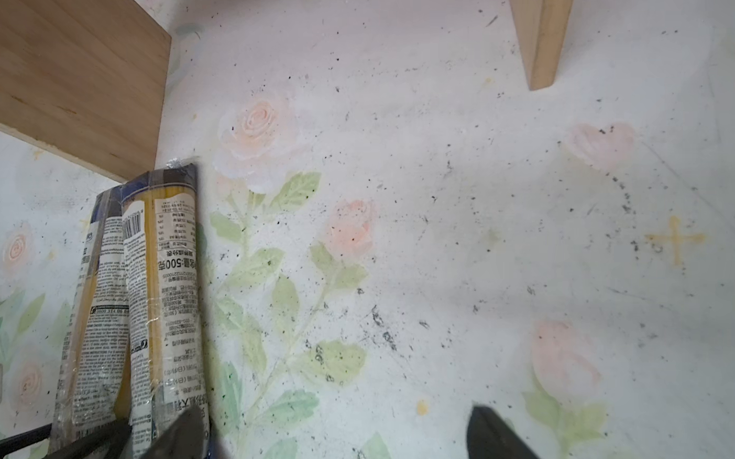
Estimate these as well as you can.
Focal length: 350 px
1. Report the depth value at the spot at pixel 194,337.
278 millimeters
2. Which one is more in the foreground, the spot at pixel 590,360 or the spot at pixel 254,280?
The spot at pixel 590,360
3. What depth does the camera see the spot at pixel 527,209 at?
244 millimeters
